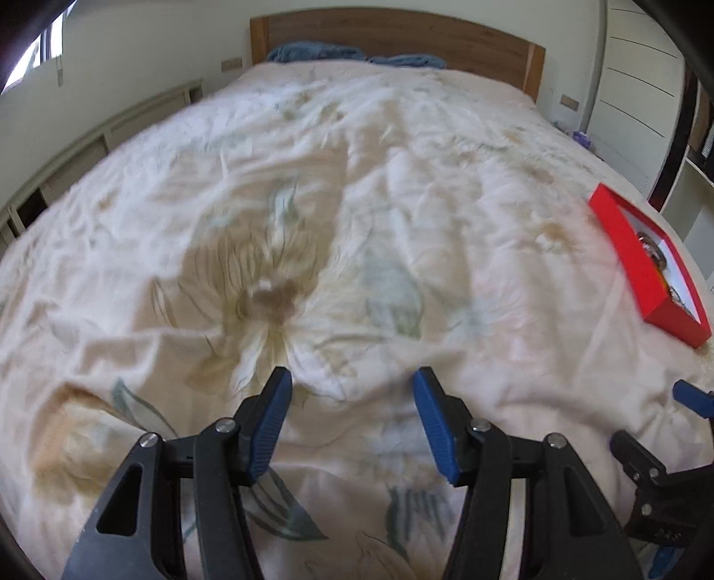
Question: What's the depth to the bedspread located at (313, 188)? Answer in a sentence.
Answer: Its depth is about 21.7 cm.

